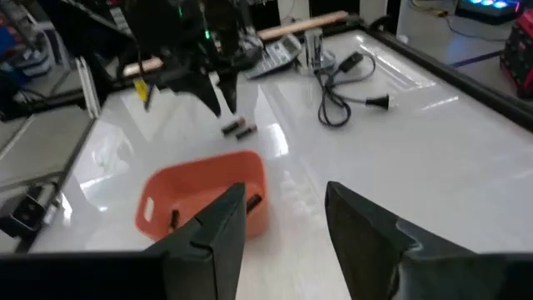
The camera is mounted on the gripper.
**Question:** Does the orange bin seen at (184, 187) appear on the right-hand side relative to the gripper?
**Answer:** nope

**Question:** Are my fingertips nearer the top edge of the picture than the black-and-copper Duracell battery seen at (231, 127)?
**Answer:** Nope.

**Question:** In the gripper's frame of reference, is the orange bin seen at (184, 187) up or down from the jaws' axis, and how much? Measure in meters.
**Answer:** The gripper should go 0.123 m down.

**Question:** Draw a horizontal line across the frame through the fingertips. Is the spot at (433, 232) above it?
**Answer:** Nope.

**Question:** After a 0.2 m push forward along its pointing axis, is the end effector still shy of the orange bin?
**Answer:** yep

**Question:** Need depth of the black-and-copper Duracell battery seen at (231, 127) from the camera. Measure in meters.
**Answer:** Maybe 0.488 m.

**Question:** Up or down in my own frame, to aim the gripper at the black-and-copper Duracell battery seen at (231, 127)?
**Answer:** It's down in the gripper's frame.

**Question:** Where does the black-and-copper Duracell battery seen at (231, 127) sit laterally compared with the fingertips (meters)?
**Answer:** Should be 0.071 m to the left.

